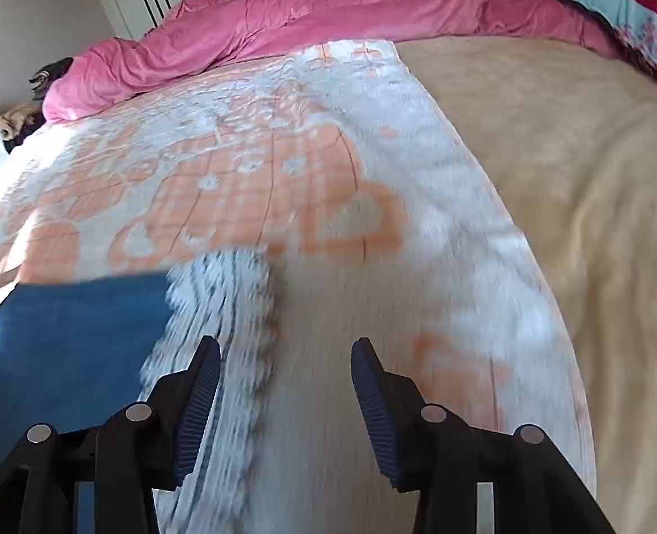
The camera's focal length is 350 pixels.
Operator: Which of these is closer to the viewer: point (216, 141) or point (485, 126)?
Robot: Point (485, 126) is closest.
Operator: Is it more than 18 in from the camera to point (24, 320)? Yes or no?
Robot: No
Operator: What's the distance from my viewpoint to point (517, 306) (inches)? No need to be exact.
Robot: Estimated at 6 in.
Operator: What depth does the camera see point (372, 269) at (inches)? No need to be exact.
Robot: Estimated at 8 in.
